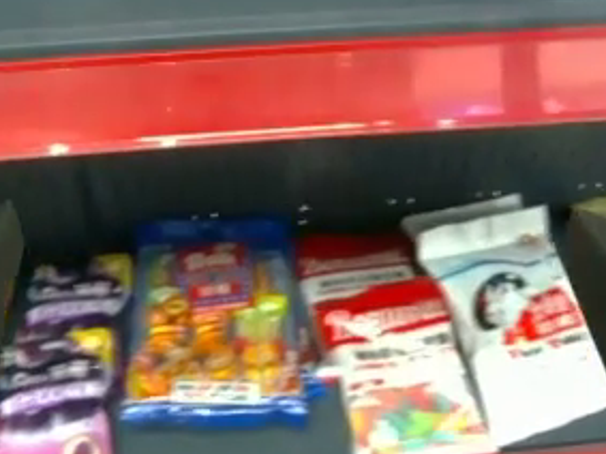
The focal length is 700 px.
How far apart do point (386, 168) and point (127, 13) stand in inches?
19.07

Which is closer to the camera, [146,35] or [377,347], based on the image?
[146,35]

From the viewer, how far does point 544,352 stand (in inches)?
25.91

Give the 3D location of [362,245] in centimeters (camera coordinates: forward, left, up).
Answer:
(77.0, -6.3, -2.2)

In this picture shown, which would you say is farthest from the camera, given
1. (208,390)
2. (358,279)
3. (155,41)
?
(358,279)

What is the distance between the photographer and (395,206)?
80.1cm

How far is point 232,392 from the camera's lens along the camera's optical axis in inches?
23.86

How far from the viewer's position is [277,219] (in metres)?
0.772

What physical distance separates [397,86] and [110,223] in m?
0.505

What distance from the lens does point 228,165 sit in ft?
2.378

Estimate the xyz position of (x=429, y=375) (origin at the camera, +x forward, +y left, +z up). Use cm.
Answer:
(63.5, -11.2, -13.5)

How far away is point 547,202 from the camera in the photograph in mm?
835

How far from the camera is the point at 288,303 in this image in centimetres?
68.7

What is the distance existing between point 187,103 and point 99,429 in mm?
390

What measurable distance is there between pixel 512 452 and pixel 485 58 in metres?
0.425

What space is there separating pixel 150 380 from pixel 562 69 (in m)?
0.432

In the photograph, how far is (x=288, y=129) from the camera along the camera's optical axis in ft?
1.021

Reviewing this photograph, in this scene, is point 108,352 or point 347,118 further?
point 108,352

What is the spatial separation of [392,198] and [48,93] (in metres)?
0.544

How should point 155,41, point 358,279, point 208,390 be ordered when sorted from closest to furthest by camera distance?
point 155,41, point 208,390, point 358,279

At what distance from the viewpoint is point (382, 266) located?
2.399 feet

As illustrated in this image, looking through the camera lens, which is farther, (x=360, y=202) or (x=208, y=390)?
(x=360, y=202)

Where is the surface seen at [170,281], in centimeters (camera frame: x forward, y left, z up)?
(68.5, 13.2, -5.5)
